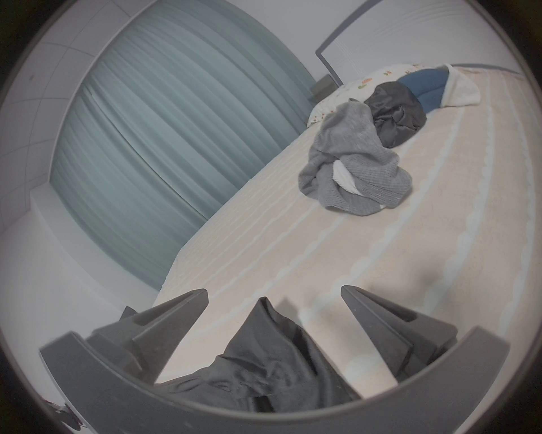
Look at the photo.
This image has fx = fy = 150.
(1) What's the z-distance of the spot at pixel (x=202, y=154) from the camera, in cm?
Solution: The depth is 114.2 cm.
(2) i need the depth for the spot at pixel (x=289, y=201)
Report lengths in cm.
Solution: Roughly 35.4 cm from the viewpoint.
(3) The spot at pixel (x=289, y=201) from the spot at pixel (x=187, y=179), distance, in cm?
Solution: Just about 120.6 cm.
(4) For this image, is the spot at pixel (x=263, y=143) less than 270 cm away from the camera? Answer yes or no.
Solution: Yes
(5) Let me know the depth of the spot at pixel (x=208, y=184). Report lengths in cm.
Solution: That's 125.5 cm.
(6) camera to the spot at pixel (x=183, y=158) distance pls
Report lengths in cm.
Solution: Somewhere near 112.3 cm.
